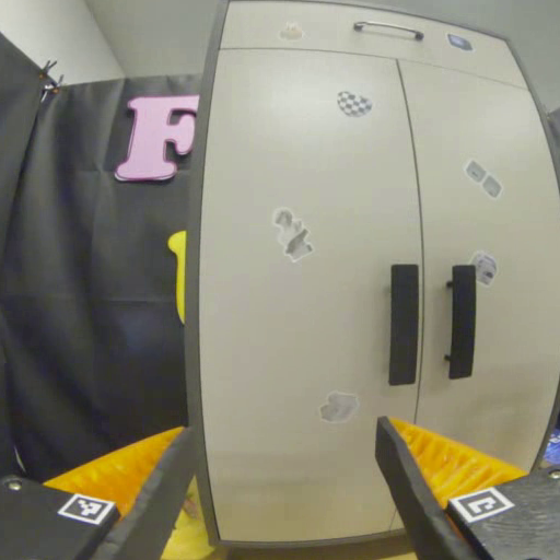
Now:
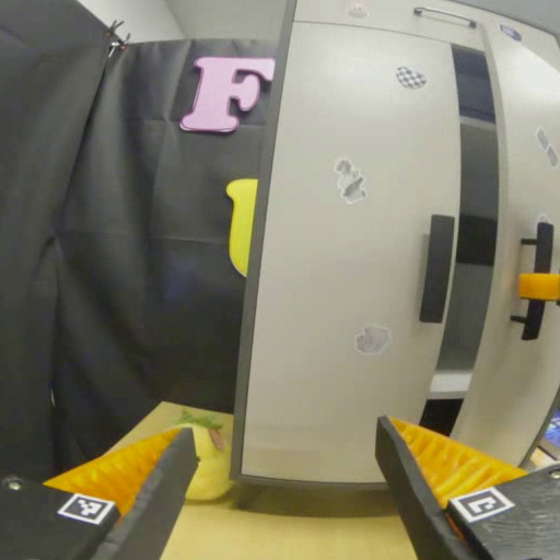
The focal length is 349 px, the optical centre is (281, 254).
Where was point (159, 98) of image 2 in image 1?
[92, 146]
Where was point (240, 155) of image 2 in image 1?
[178, 203]
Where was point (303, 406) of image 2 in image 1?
[273, 483]
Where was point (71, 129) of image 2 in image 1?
[5, 183]
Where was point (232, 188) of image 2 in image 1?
[173, 242]
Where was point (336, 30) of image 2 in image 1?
[268, 55]
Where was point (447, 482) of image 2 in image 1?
on the gripper
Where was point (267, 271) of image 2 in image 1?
[208, 345]
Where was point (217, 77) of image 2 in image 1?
[151, 118]
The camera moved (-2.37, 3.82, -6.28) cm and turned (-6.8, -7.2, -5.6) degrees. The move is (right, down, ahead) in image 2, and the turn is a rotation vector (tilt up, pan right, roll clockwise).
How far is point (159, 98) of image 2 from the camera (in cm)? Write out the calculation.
Same point in image 1: (92, 146)
Lens distortion: too large to triangulate
Depth by eye: about 104.3 cm
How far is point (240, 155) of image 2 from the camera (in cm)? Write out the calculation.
Same point in image 1: (178, 203)
Lens distortion: too large to triangulate
Depth by eye: about 101.9 cm
